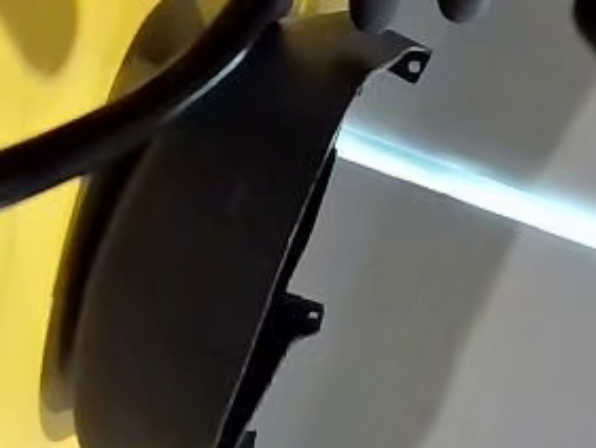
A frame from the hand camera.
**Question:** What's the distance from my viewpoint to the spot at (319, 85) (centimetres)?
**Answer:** Approximately 19.1 cm

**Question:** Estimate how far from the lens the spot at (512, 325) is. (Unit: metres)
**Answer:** Approximately 0.811 m

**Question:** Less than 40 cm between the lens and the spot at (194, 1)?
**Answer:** Yes

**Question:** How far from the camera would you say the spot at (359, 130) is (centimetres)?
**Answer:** Approximately 77.0 cm

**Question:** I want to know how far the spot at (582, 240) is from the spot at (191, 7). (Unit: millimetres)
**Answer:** Approximately 660 mm

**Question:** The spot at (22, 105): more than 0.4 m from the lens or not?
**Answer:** No

